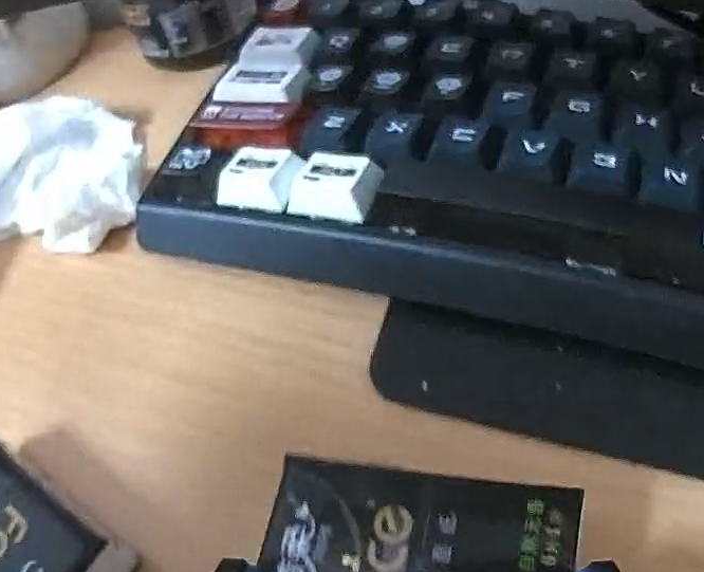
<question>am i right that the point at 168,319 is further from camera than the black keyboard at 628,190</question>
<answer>yes</answer>
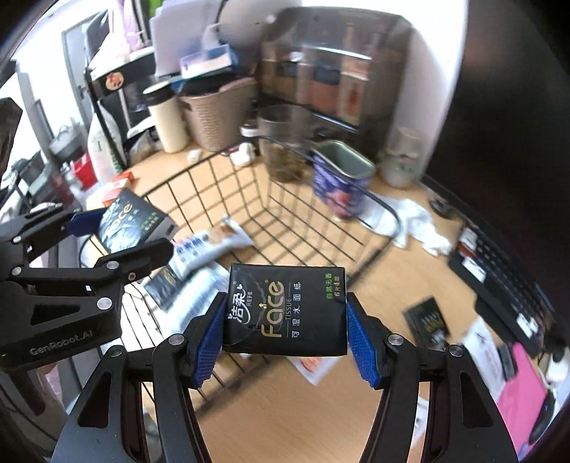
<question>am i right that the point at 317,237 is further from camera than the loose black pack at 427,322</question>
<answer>yes</answer>
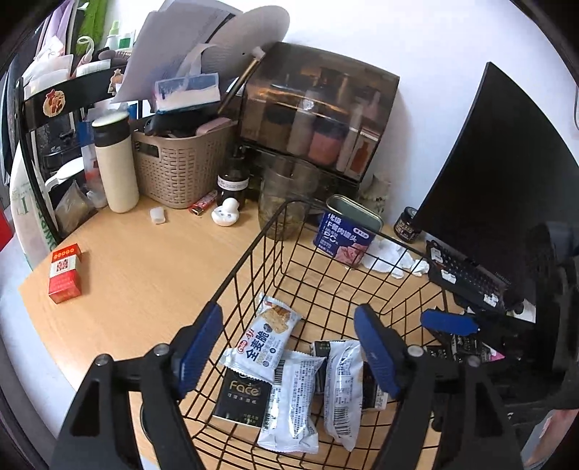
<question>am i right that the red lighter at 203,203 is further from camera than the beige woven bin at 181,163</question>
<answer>yes</answer>
